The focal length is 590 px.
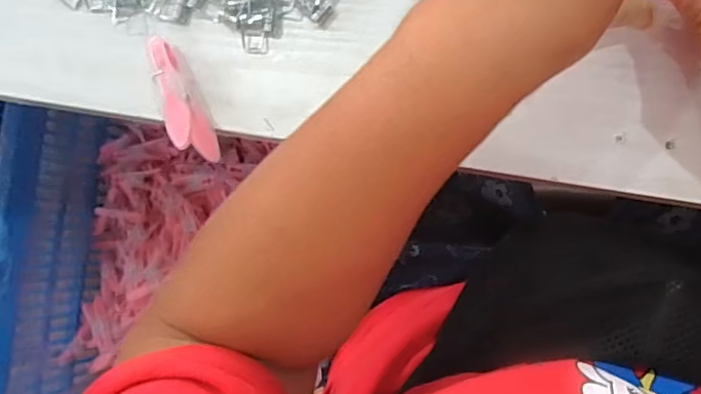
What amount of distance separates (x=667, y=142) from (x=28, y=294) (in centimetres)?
82.7

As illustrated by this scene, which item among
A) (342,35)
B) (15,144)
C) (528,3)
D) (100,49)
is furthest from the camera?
(15,144)

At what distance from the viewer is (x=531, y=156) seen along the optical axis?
31.8 centimetres

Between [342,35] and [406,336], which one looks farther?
[406,336]

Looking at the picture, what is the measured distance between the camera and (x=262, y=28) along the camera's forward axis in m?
0.367

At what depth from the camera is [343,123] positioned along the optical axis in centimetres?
24.7

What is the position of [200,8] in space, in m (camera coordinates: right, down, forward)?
(-0.088, -0.116, 0.380)

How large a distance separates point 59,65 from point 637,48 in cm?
35.7

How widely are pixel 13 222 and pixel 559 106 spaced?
73.8 centimetres

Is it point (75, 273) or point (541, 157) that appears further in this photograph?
point (75, 273)

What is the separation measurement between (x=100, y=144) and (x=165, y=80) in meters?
0.626

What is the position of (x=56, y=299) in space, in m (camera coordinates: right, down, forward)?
(-0.402, 0.144, 0.898)

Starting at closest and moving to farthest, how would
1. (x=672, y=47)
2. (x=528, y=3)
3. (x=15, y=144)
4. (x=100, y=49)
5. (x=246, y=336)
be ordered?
1. (x=528, y=3)
2. (x=246, y=336)
3. (x=672, y=47)
4. (x=100, y=49)
5. (x=15, y=144)

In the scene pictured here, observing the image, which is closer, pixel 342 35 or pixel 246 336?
pixel 246 336

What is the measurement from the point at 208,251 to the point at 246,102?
12.5 centimetres

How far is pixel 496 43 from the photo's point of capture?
22.9cm

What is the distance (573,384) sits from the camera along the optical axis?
0.249 metres

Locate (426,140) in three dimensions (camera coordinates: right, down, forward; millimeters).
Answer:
(32, -23, 239)

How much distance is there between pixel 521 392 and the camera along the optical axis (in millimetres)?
248

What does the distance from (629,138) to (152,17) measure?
299mm

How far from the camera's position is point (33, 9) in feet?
1.360

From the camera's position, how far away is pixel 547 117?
31.8 cm

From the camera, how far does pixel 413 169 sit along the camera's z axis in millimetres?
247
